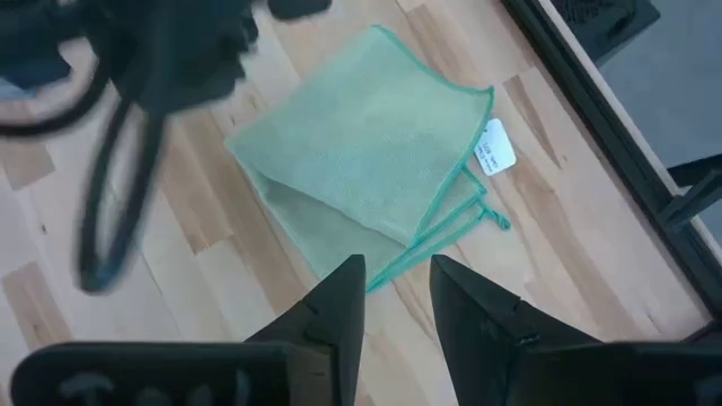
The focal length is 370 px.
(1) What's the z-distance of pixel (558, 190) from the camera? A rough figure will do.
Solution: 36 cm.
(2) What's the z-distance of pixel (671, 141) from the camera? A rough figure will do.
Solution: 120 cm.
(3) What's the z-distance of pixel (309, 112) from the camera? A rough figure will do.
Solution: 37 cm.
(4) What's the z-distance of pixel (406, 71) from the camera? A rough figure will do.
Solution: 37 cm.
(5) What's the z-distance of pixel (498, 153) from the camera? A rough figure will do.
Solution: 36 cm.
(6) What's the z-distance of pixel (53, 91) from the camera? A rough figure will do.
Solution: 38 cm.
